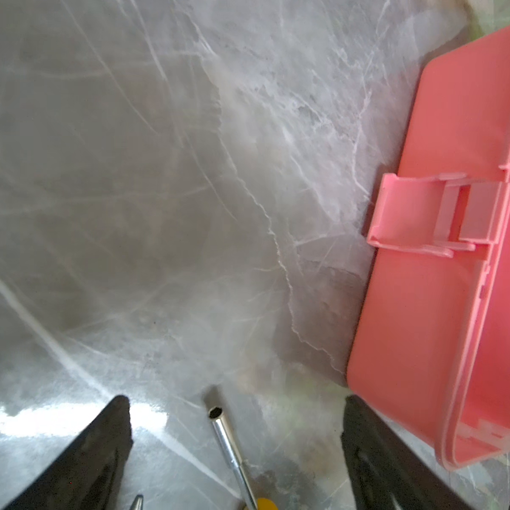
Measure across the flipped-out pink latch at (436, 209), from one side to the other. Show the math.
Real span: about 4.9 cm
Opposite edges: (431, 254), (441, 173)
Span in the image = sqrt((441 - 431)^2 + (254 - 173)^2) = 82 px
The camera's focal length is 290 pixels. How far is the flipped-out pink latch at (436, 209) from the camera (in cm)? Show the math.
Distance from the camera = focal length * real span / span in the image = 290 * 4.9 / 82 = 17.3 cm
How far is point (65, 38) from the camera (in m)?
0.10
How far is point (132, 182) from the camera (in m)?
0.12
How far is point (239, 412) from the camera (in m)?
0.17
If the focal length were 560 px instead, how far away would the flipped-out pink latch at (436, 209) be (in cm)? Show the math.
Distance from the camera = focal length * real span / span in the image = 560 * 4.9 / 82 = 33.5 cm
